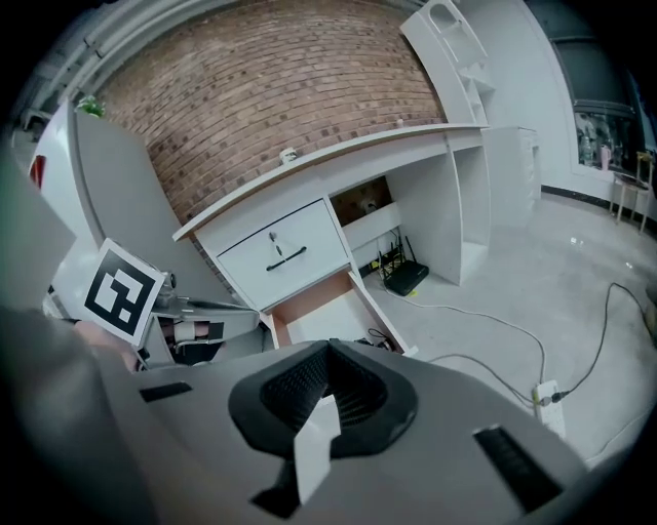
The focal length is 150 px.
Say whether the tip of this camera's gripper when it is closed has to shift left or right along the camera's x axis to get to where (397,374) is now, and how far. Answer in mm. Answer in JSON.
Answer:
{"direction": "right", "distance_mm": 38}

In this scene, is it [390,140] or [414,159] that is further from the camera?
[414,159]

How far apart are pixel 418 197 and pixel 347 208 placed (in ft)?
1.38

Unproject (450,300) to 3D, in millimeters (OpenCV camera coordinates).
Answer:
(583, 182, 634)

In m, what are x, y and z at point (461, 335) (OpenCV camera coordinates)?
(0.530, 0.292, 0.482)

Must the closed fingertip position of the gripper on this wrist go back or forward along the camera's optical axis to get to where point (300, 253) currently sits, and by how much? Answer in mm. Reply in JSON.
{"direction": "forward", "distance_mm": 280}

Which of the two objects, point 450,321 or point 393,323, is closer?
point 450,321

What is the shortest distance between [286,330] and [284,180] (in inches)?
17.66

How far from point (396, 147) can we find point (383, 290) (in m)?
0.75

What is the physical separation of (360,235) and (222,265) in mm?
704

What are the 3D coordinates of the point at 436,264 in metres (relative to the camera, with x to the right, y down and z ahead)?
(0.592, 0.003, 0.763)

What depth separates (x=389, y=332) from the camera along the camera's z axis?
34.4 cm

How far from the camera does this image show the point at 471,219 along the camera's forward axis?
698mm

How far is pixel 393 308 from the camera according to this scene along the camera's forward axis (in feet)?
2.52

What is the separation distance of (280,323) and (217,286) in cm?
54.9

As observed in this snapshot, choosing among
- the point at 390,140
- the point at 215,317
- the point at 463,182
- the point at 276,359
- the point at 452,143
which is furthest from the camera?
the point at 463,182

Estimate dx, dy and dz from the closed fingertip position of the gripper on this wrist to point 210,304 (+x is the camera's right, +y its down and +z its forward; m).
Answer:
(-0.164, 0.005, 0.082)

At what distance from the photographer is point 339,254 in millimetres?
421

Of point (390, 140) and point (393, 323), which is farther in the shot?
point (393, 323)

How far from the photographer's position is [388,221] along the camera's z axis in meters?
0.88

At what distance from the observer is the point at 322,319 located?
0.50 meters

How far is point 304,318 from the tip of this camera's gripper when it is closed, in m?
0.44

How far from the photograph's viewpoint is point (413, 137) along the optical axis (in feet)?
1.18

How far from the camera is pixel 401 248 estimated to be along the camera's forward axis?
101.0cm

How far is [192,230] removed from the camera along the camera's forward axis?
25.9 centimetres

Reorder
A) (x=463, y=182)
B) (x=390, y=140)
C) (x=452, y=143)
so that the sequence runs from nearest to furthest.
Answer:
1. (x=390, y=140)
2. (x=452, y=143)
3. (x=463, y=182)

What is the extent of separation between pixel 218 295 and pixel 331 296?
2.104ft
